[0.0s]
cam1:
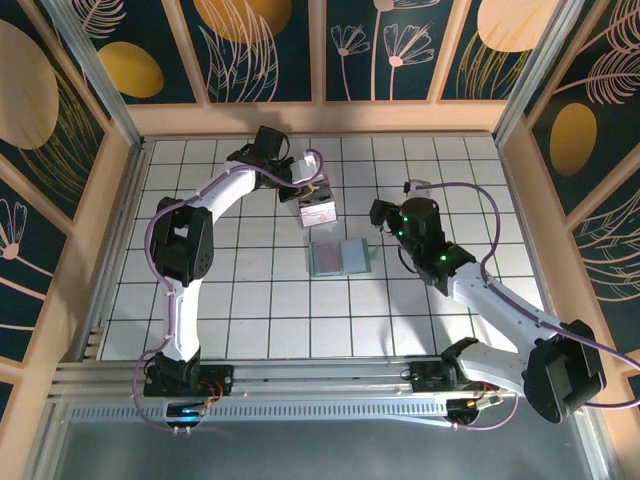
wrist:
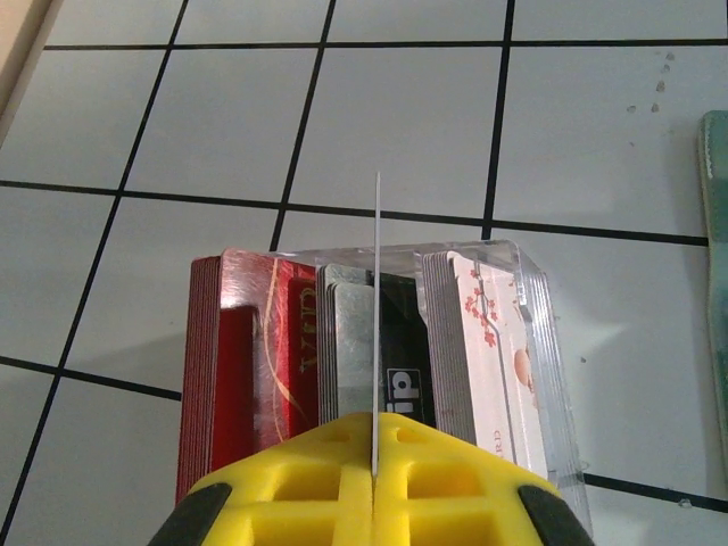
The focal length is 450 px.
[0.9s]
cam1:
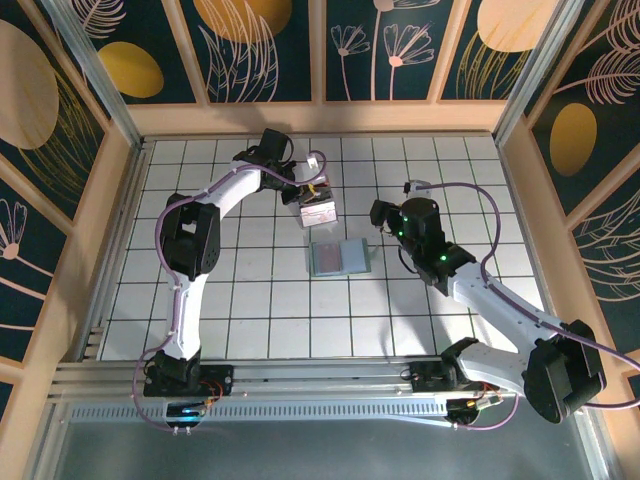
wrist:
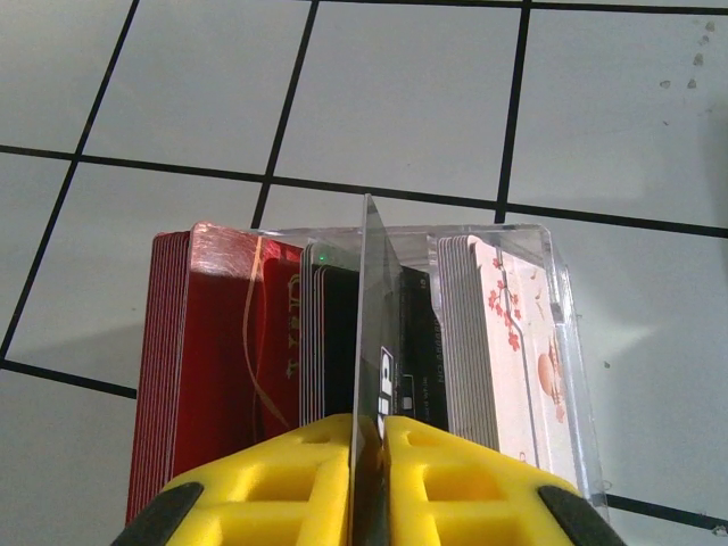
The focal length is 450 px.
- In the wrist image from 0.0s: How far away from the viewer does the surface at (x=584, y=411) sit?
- I'd estimate 17.5 centimetres.
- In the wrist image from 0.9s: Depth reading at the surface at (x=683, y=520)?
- The depth is 14.4 centimetres.
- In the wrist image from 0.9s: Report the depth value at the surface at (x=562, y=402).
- Roughly 14.0 centimetres.
